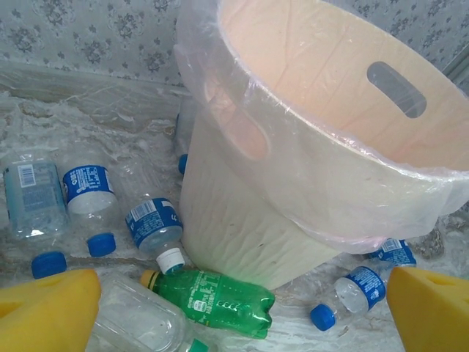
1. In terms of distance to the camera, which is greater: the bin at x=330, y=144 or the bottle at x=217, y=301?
the bottle
